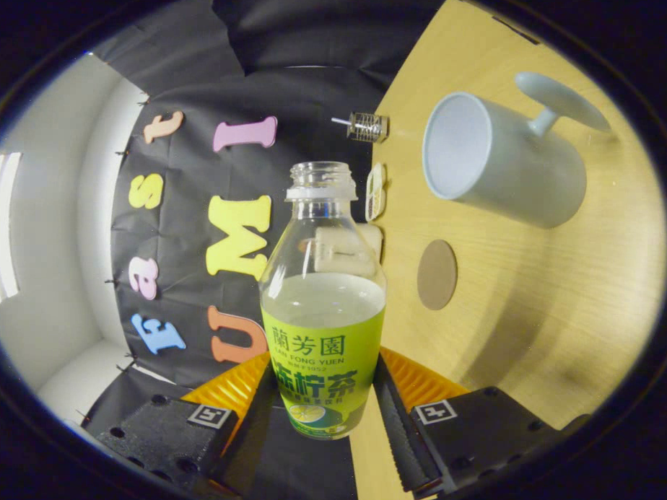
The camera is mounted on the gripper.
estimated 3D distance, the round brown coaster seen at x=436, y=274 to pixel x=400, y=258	14 centimetres
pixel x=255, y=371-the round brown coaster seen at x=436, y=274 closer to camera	pixel x=255, y=371
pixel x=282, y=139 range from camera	74 centimetres
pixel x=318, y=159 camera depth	76 centimetres
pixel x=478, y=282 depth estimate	19 centimetres
